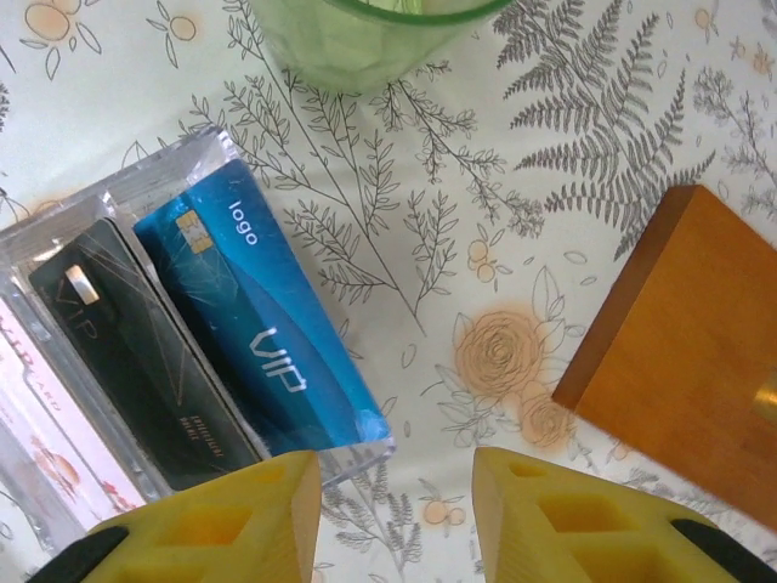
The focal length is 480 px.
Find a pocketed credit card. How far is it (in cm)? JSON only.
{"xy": [233, 278], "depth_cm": 13.1}
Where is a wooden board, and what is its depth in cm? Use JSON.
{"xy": [673, 371], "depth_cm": 22.1}
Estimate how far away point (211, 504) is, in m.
0.070
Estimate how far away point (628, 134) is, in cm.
22.2
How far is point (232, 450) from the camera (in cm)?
13.7
